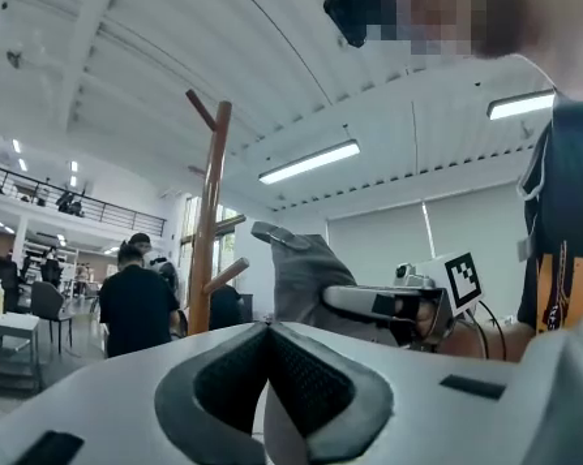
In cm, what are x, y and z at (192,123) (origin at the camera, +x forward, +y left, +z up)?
(174.5, 102.6, 116.9)

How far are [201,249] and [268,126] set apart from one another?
1.991 m

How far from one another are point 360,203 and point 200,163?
275.2 centimetres

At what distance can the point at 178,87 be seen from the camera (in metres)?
1.309

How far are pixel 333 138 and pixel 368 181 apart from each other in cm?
132.4

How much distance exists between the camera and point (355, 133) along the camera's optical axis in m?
2.058

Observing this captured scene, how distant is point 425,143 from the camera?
2.183 meters

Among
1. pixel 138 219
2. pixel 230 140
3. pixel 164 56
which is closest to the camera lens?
pixel 164 56

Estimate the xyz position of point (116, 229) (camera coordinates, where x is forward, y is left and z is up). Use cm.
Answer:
(415.4, 473.7, 3.3)

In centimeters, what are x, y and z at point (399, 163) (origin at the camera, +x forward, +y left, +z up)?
(263.9, -159.3, 98.5)

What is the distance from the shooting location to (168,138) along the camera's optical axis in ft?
6.217

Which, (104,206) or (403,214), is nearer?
(403,214)

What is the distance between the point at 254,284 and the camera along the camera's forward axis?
4.263 meters

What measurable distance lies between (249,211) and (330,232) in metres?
1.640

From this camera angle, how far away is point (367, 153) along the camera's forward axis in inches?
95.28

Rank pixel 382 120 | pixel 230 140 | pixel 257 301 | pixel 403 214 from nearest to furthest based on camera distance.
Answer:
pixel 382 120 < pixel 230 140 < pixel 403 214 < pixel 257 301

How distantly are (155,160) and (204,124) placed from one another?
1006 millimetres

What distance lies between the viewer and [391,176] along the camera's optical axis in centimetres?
301.8

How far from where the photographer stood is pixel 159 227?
16.460 ft

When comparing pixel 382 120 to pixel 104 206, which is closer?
pixel 382 120

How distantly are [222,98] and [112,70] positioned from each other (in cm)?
103.3

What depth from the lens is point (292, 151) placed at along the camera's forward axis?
7.767 ft

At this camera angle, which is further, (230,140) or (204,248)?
(230,140)
